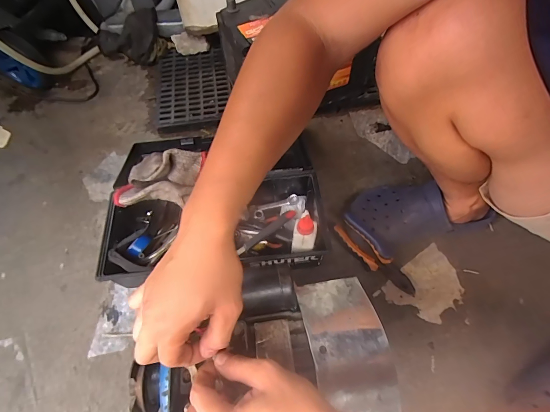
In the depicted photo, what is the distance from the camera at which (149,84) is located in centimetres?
85.2

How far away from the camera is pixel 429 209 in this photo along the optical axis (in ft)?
1.776

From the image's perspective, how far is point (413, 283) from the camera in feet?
1.843

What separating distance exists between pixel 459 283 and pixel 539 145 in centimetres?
34.8

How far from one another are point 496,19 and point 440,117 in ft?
0.290

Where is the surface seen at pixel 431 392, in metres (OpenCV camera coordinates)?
(0.238, 0.284, 0.472)

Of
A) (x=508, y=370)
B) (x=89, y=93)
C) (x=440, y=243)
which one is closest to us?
(x=508, y=370)

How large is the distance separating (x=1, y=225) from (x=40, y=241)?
0.098 metres

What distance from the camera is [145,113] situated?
0.806 metres

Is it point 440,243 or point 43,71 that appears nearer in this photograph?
point 440,243

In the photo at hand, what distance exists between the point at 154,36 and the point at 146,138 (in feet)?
1.045

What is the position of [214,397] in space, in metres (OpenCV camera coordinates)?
(-0.053, 0.166, 0.270)

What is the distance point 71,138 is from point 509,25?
2.843ft

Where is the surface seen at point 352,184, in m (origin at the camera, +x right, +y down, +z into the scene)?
(0.163, -0.045, 0.659)

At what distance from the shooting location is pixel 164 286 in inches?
10.69

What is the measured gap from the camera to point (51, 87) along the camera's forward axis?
2.863 ft

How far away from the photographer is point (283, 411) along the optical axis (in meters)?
0.251

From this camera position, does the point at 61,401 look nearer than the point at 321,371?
No

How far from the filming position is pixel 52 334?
529 millimetres

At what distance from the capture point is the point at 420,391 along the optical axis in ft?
1.544

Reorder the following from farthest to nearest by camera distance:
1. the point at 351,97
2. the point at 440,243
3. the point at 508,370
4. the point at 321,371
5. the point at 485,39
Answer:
the point at 351,97
the point at 440,243
the point at 508,370
the point at 321,371
the point at 485,39

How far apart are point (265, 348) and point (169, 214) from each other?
0.953 ft

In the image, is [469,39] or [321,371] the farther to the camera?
[321,371]
